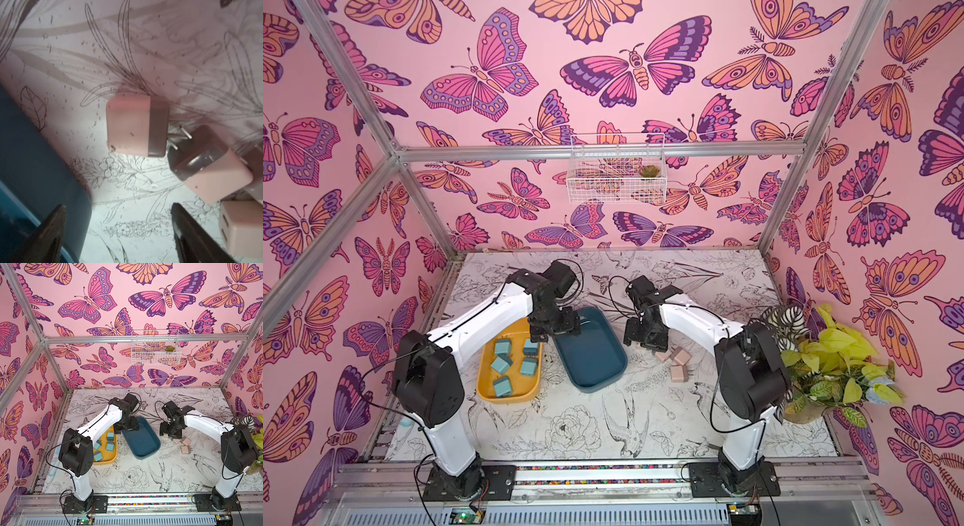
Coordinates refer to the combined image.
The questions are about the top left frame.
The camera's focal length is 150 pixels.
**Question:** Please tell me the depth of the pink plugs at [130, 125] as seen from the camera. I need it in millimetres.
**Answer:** 107 mm or so.

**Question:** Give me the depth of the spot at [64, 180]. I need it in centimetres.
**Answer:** About 14.2 cm.

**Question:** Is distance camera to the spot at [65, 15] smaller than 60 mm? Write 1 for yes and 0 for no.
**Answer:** 0

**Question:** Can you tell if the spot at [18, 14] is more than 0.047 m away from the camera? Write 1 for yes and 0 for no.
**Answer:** 1

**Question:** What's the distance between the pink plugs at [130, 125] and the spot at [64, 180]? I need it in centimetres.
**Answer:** Straight line: 9.0 cm.

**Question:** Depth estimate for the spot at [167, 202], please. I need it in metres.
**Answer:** Close to 0.163 m.

